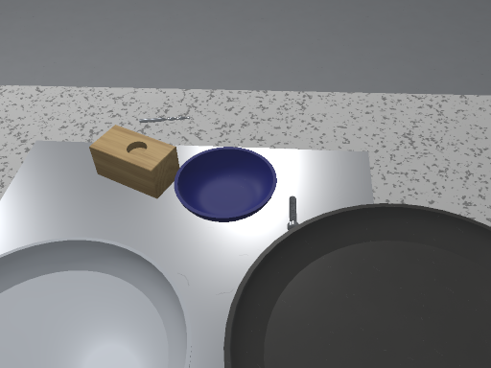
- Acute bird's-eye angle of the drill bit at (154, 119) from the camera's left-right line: 4°
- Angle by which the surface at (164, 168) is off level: 90°
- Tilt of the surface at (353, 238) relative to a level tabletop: 21°
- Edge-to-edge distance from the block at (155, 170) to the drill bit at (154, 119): 45 millimetres
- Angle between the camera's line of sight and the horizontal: 44°
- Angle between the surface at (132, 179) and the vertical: 0°
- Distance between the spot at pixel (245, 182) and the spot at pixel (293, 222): 66 millimetres
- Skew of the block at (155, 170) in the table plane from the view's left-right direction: 30°
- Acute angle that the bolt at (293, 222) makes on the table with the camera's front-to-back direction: 5°
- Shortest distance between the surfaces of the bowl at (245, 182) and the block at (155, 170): 11 millimetres
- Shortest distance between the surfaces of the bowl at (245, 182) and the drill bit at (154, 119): 81 millimetres
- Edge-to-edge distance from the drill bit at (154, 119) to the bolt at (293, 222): 151 millimetres
